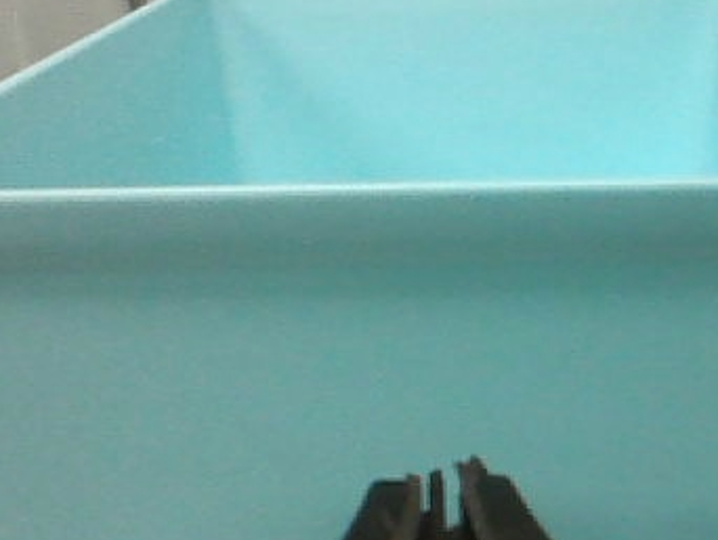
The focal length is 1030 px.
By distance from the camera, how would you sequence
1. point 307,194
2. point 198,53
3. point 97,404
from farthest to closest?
point 198,53 → point 97,404 → point 307,194

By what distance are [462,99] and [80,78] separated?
21.5cm

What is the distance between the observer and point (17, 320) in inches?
7.65

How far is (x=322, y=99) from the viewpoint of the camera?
0.48m

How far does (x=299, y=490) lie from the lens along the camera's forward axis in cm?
20.8

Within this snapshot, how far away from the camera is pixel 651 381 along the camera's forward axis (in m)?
0.19

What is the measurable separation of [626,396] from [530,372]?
19mm

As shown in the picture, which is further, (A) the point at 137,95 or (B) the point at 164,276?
(A) the point at 137,95

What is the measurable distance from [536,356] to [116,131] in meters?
0.19

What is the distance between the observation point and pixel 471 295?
7.29 inches

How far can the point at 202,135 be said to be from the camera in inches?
17.10

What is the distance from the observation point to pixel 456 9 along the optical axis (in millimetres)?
463

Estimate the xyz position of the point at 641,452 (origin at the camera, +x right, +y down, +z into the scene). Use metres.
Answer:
(0.055, 0.036, 0.197)

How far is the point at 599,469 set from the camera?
0.20 meters

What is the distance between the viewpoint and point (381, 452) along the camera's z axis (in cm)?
20.2

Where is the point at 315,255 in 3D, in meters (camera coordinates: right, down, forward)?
(-0.008, -0.003, 0.184)

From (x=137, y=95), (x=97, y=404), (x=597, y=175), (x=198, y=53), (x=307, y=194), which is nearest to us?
(x=307, y=194)

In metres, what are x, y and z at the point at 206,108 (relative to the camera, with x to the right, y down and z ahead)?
(-0.063, -0.068, 0.441)

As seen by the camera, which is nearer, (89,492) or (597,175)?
(89,492)

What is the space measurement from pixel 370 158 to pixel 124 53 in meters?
0.17

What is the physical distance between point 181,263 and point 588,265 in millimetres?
73

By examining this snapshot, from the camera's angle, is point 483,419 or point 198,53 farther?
point 198,53

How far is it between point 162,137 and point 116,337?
0.20m
